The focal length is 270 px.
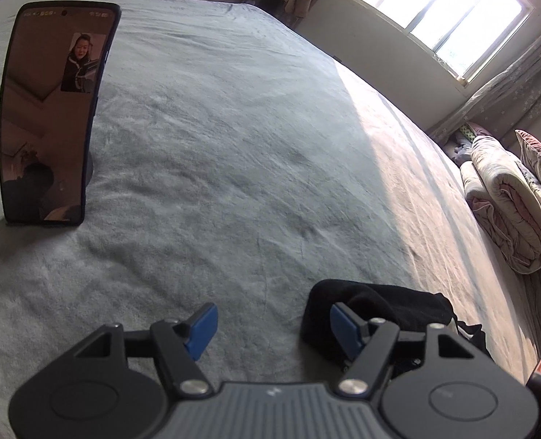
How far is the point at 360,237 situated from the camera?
335mm

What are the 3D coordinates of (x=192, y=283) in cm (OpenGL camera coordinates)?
(-5.8, -4.7, -19.2)

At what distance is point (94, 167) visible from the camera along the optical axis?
0.209 meters

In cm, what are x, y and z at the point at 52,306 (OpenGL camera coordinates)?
(-14.4, -5.3, -12.9)

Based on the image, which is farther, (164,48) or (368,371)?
(164,48)

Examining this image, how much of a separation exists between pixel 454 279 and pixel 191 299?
48.0 centimetres

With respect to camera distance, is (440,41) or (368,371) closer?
(368,371)

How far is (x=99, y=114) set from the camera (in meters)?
0.247

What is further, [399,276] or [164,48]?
[164,48]

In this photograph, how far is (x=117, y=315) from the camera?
15.1cm

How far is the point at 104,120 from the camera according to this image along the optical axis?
0.808 feet

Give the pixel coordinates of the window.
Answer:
[455, 28]

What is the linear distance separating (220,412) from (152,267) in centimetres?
15.5

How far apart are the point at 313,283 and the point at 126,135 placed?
0.242 meters

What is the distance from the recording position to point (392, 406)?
0.049m

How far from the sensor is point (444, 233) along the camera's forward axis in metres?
0.526

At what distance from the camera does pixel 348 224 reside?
33.9cm

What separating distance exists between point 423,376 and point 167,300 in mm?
166
